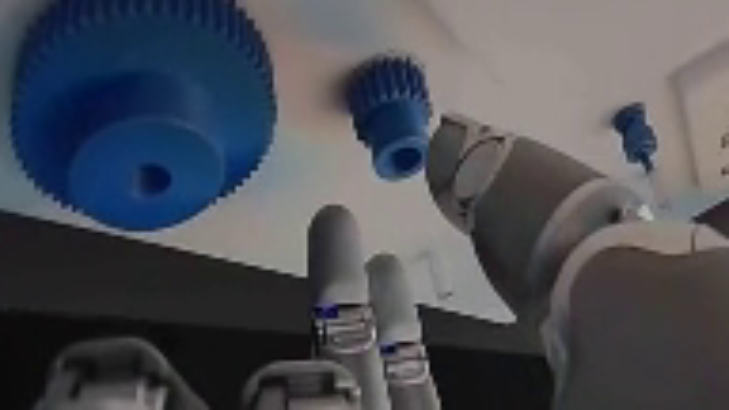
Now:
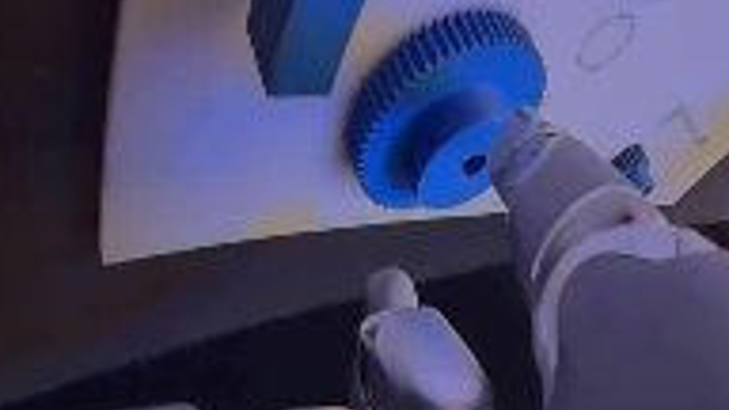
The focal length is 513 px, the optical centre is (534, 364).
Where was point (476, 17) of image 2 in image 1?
out of view
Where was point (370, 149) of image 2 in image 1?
[25, 117]
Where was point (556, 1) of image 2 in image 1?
[299, 4]
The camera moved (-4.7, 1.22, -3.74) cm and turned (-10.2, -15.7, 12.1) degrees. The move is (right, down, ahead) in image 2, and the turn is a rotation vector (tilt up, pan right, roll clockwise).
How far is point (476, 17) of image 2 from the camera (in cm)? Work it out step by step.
In image 1: out of view, so can't triangulate
Estimated depth ≈ 12.1 cm
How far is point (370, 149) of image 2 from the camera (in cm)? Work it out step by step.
In image 1: (25, 117)
Lens distortion: too large to triangulate
Estimated depth ≈ 12.7 cm
